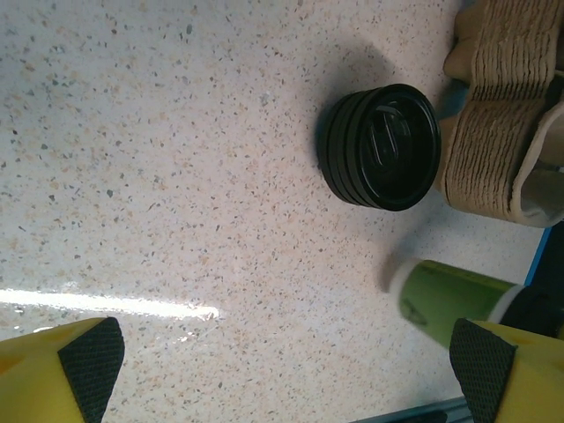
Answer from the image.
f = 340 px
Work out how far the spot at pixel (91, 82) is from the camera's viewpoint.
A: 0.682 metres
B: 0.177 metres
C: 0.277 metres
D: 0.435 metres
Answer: B
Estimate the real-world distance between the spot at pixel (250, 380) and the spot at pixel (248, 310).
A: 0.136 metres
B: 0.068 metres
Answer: B
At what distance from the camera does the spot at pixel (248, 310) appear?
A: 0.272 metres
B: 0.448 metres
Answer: A
